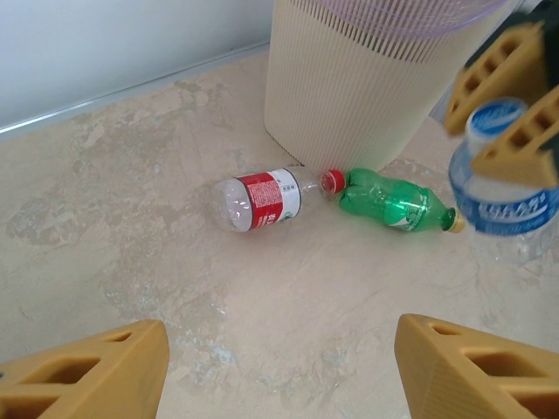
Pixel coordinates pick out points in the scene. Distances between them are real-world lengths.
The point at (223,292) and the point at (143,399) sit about 288 mm from each other.
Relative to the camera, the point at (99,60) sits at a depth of 567 mm.
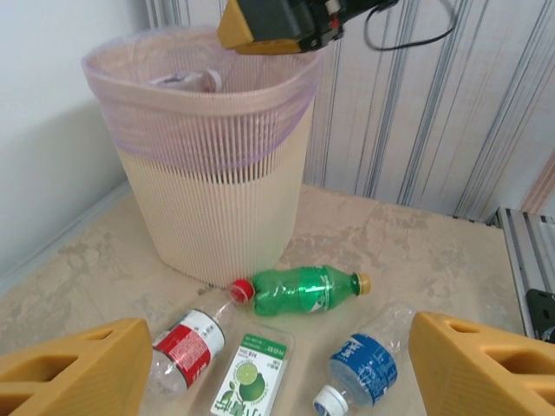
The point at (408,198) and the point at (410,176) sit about 54 mm from each other.
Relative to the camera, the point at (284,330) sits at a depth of 445 mm.
